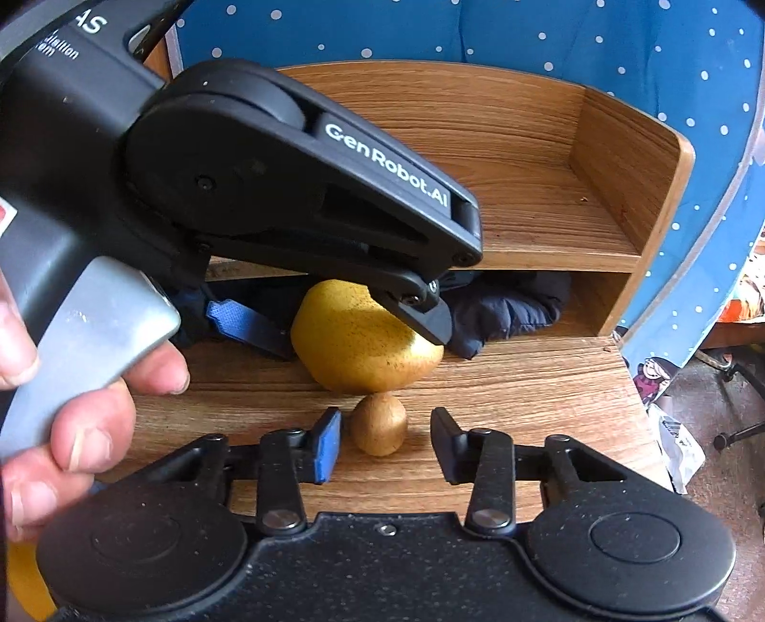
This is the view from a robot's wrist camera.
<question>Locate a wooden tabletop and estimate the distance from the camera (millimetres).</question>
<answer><517, 388>, 184 mm</answer>
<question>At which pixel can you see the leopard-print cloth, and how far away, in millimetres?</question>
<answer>This photo doesn't show any leopard-print cloth.</answer>
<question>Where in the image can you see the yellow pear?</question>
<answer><363, 342></answer>
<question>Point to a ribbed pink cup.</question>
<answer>The camera can't see the ribbed pink cup from here.</answer>
